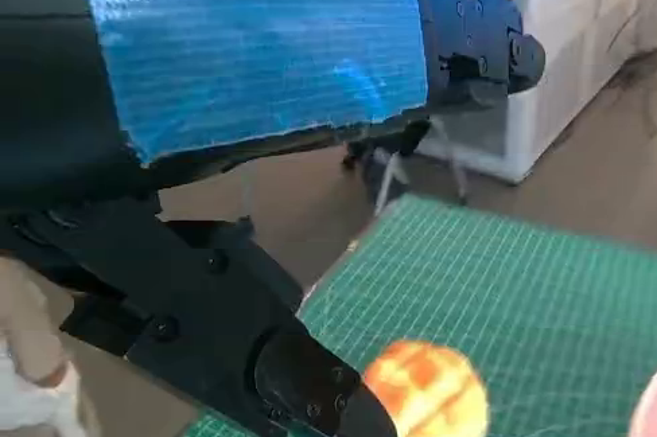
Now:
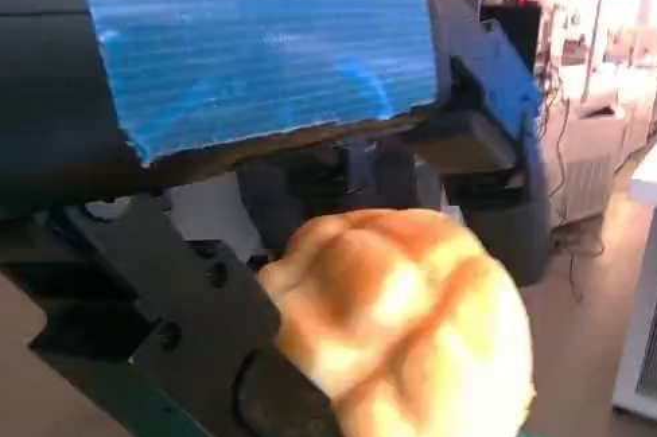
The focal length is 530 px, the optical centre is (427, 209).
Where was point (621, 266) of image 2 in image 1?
out of view
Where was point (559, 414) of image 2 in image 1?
[633, 244]
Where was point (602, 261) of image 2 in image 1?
out of view
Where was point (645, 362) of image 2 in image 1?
out of view
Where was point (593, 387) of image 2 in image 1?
out of view
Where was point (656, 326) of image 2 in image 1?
out of view
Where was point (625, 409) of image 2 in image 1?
out of view
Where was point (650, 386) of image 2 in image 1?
out of view
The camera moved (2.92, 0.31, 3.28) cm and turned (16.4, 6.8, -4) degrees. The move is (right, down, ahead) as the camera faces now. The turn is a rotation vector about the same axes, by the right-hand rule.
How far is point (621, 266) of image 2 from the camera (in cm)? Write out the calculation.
Match in image 1: out of view, so can't triangulate
Estimated depth ≈ 257.1 cm
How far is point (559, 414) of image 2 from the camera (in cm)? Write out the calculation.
Match in image 1: (633, 244)
Lens distortion: small
Without the rotation = (633, 244) rotated by (-16.4, -6.8, 4) degrees = (566, 412)
Shift in x = 566 - 559 = 7 px, too small to triangulate
Estimated depth ≈ 151.5 cm
